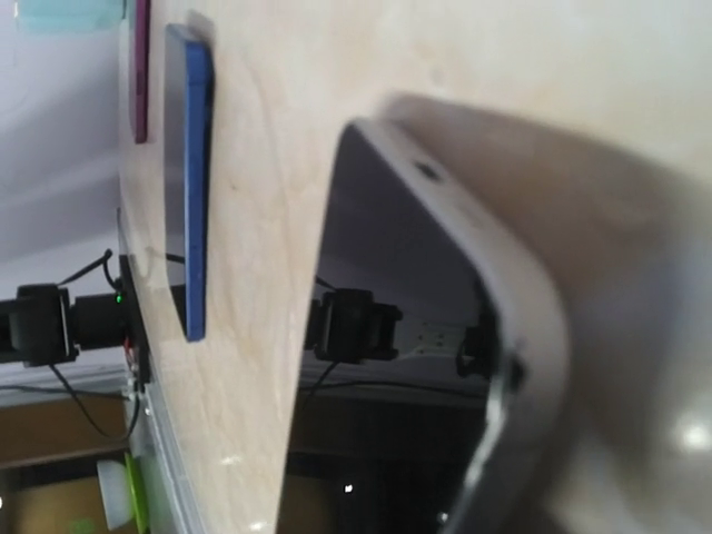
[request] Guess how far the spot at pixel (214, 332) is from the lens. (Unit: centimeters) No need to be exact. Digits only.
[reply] 25
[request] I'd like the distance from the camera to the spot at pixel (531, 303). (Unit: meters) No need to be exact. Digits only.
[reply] 0.07
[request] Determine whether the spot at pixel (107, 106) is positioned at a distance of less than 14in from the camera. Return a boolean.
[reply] false
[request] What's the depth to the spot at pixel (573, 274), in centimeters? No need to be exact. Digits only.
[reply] 7
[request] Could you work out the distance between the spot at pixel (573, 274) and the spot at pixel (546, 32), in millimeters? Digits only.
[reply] 30
